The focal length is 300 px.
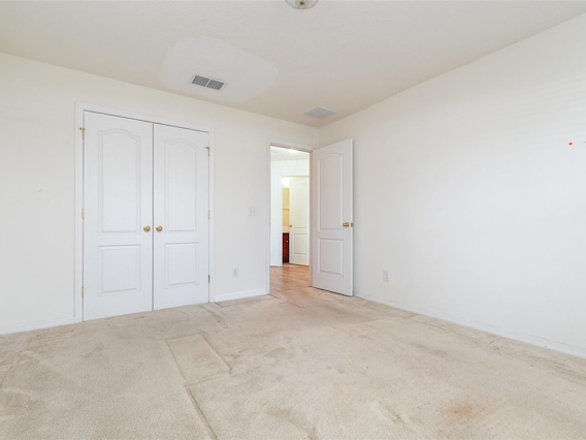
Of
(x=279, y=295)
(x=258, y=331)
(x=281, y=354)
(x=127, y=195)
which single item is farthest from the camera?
(x=279, y=295)

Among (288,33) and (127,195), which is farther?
(127,195)

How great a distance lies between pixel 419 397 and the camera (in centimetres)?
166

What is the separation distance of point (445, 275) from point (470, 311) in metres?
0.40

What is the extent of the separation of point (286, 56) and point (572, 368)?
3206mm

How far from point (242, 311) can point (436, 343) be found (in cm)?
195

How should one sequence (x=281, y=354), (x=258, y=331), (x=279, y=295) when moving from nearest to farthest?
(x=281, y=354) → (x=258, y=331) → (x=279, y=295)

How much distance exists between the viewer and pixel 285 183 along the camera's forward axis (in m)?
8.42

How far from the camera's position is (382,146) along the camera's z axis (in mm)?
3740

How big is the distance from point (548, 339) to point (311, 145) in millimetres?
3595

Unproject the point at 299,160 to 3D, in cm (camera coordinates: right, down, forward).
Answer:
(17, -149, 758)

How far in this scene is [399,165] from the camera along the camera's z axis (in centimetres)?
352

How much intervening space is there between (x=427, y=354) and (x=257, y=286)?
7.93 ft

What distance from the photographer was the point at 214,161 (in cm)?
380

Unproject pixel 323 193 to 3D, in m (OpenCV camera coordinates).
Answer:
(0.45, -0.39, 4.47)

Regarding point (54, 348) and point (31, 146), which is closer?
point (54, 348)

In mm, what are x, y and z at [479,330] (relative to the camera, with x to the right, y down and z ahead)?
(1692, 997, 2724)

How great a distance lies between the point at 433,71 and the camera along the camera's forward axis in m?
2.99

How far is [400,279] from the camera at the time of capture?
3.47 meters

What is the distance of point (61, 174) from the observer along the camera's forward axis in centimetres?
292

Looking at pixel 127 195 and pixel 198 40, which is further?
pixel 127 195

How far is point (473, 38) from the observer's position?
2449 millimetres

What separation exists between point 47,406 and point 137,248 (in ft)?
6.23
